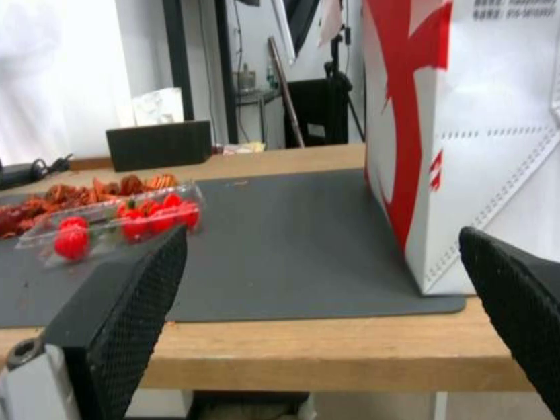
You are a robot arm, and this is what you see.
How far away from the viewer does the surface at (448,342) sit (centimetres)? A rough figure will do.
Roughly 20cm.

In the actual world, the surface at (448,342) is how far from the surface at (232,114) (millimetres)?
Estimated: 1408mm.

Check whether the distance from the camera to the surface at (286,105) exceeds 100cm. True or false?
true

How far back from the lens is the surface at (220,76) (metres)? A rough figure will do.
I'd say 1.47m.

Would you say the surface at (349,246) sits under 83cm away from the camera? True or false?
true

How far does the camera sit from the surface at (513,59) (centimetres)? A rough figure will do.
Its depth is about 20cm.

